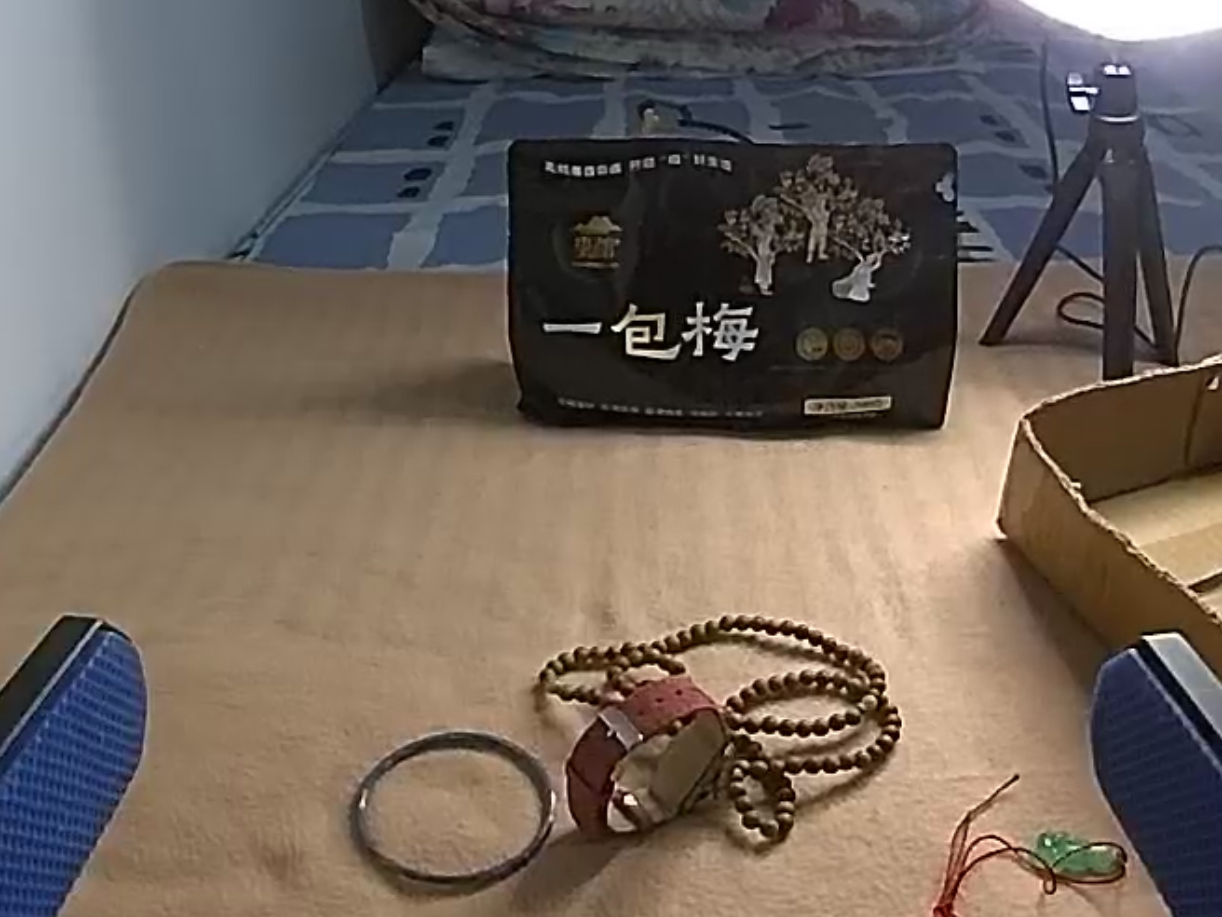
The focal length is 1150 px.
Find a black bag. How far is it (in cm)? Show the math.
Position in the image: (678, 273)
Edge pixels: (509, 282), (954, 282)
Size in pixels = 954 - 509 = 445 px
Real size: about 23.3 cm
Distance from the camera = focal length * real size / size in pixels = 1150 * 23.3 / 445 = 60.2 cm
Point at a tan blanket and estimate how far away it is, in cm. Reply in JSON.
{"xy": [297, 474], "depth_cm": 57.0}
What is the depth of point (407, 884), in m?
0.346
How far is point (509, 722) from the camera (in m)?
0.415
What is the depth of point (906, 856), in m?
0.349
